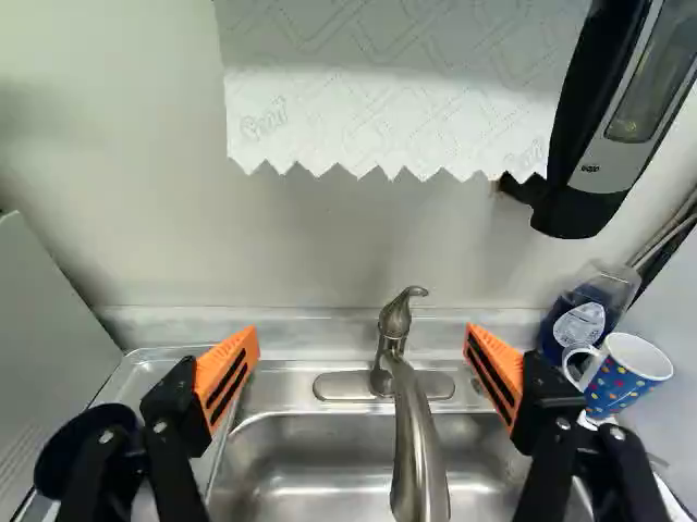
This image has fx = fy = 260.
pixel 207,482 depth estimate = 14 inches.
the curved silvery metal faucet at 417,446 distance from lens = 9 inches.
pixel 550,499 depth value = 3 inches.
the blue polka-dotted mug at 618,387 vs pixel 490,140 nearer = Pixel 490,140.
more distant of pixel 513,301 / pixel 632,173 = Pixel 513,301.
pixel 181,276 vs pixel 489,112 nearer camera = Pixel 489,112.
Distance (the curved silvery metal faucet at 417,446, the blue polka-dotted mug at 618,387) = 15 inches.
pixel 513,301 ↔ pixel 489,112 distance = 18 inches.
